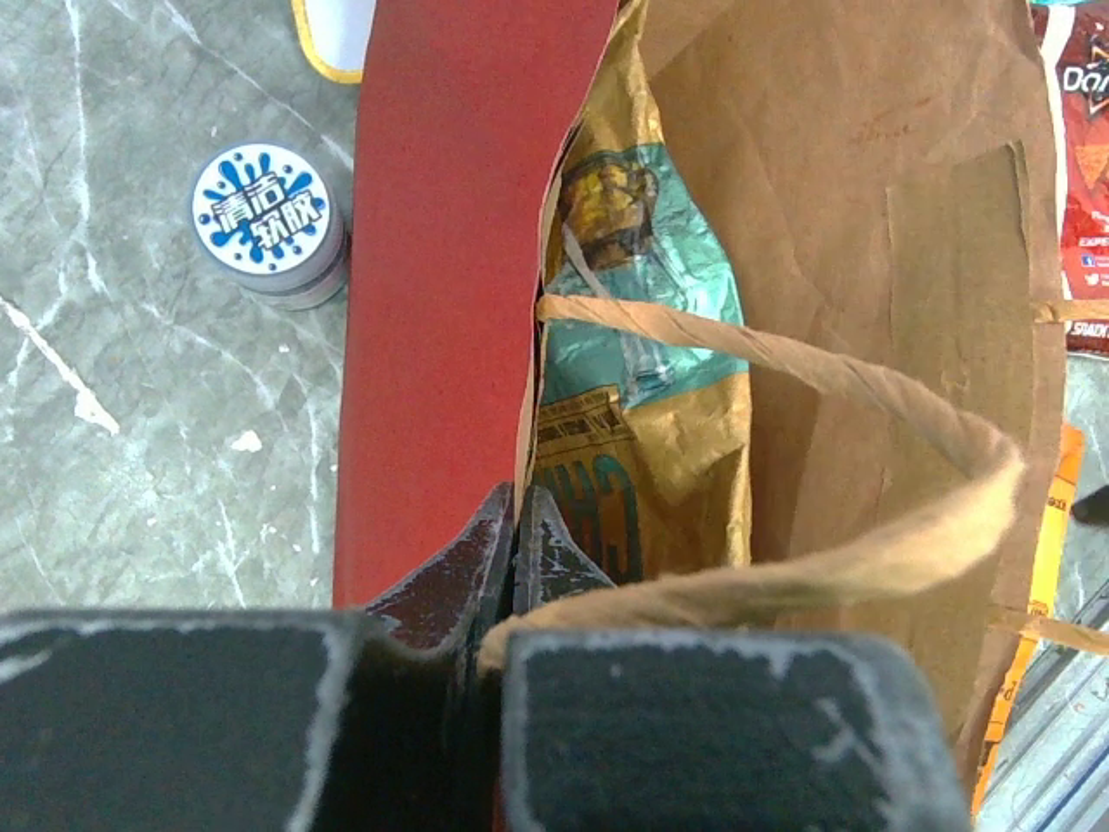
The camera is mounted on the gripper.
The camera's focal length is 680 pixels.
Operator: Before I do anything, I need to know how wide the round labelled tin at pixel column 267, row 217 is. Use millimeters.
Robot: 56 millimeters or so.
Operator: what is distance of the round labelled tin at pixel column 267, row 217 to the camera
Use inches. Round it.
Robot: Roughly 12 inches from the viewpoint.
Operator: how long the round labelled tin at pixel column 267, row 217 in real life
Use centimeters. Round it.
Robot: 8 centimeters or so.
